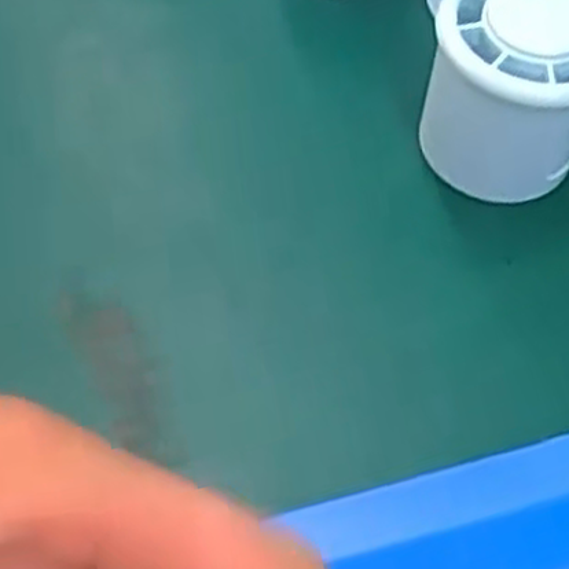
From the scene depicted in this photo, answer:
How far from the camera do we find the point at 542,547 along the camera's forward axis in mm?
252

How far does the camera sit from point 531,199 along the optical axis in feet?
1.100

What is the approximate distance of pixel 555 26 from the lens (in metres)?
0.298

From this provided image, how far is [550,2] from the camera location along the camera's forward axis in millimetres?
303

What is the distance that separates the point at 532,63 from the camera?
29.2 cm

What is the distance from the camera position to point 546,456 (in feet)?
0.834

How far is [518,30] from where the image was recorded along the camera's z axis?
0.297 metres

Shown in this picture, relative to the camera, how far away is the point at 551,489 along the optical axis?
9.92 inches

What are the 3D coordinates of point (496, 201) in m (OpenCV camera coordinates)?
(0.070, -0.028, 0.339)

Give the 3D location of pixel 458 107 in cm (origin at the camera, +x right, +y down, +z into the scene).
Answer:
(5.6, -5.8, 33.0)

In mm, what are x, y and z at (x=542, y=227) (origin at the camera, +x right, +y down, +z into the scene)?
(83, -19, 332)

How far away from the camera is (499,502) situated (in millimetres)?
250

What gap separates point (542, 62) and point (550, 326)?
8.2cm
